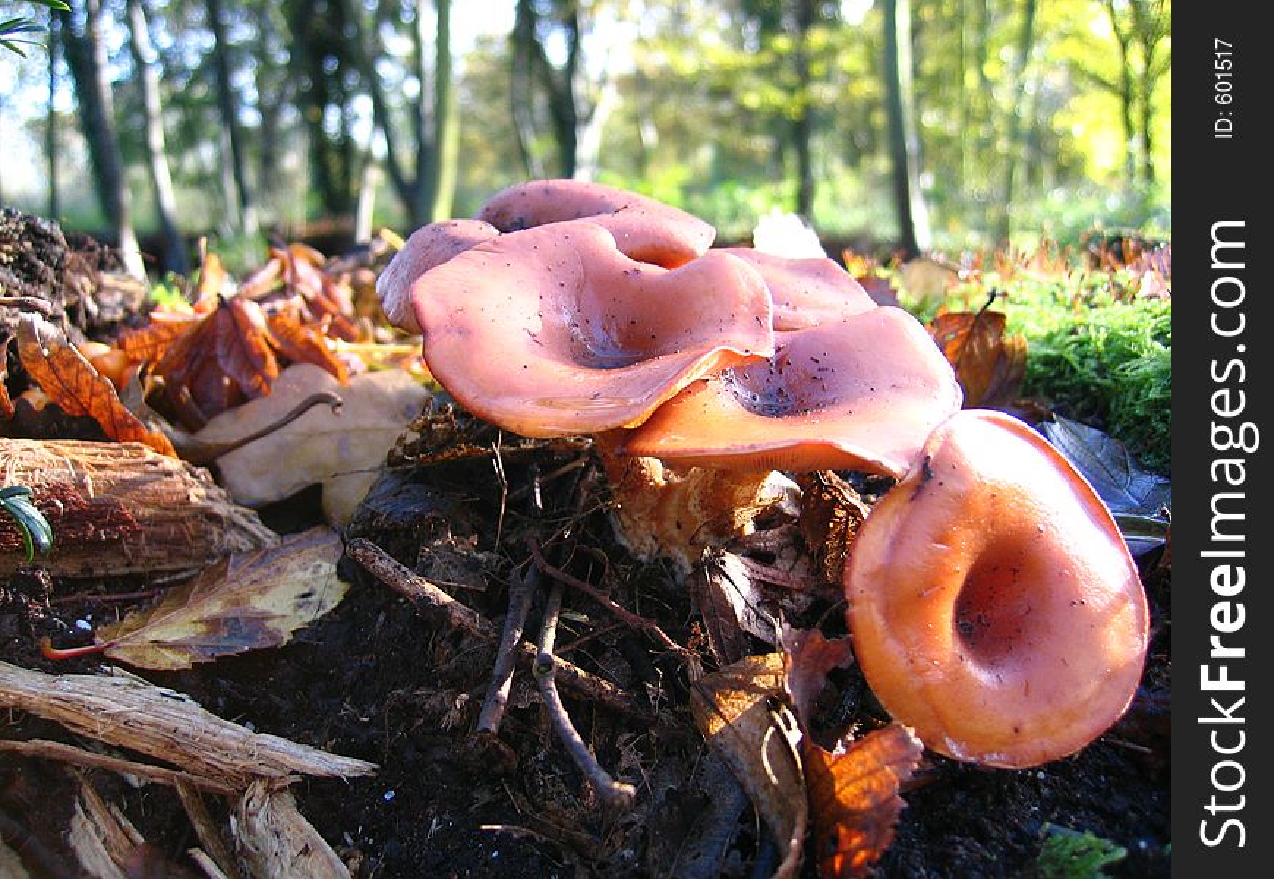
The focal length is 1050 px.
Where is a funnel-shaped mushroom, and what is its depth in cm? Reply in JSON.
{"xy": [997, 599], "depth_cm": 17.3}
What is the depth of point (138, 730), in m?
0.181
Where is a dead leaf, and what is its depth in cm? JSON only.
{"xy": [235, 607], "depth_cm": 20.6}
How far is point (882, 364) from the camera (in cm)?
18.8
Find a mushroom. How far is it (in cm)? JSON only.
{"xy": [582, 328], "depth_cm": 20.0}
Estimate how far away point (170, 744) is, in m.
0.182
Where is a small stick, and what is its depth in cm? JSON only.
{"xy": [483, 626], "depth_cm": 19.3}
